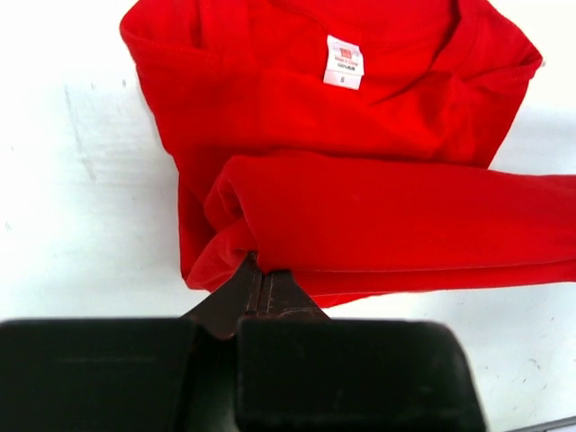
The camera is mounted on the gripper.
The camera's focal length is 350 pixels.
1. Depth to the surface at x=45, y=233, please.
I'd estimate 0.234 m.
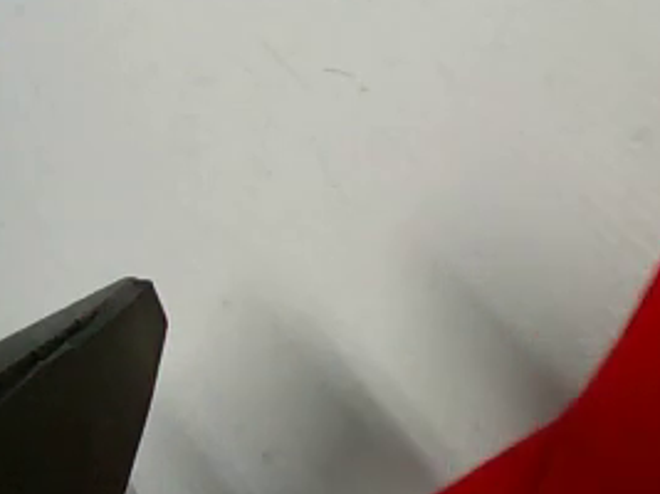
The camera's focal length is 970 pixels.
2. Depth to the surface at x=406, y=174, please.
I'd estimate 0.257 m.
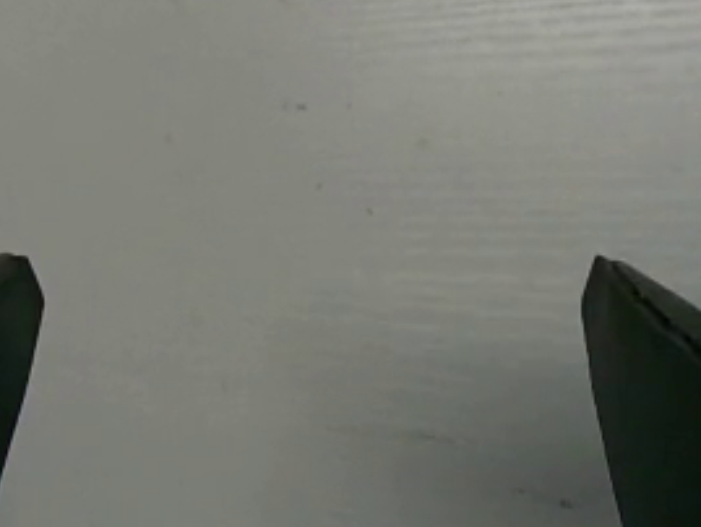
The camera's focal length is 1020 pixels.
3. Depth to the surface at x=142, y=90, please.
I'd estimate 0.304 m.
